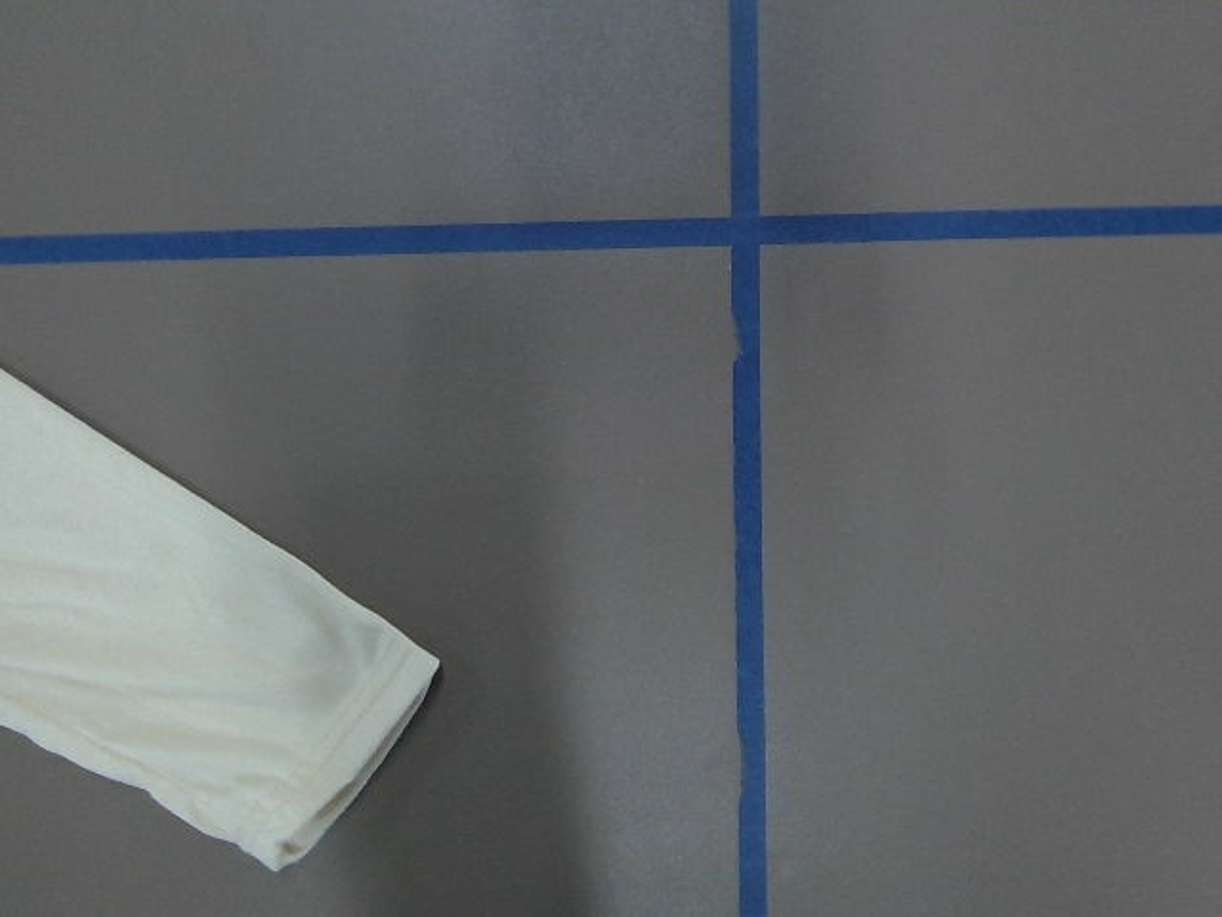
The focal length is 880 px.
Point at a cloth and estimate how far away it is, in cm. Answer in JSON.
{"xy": [180, 658], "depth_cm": 32.1}
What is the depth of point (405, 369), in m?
0.319
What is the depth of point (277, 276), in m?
0.319
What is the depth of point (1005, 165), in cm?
31.0
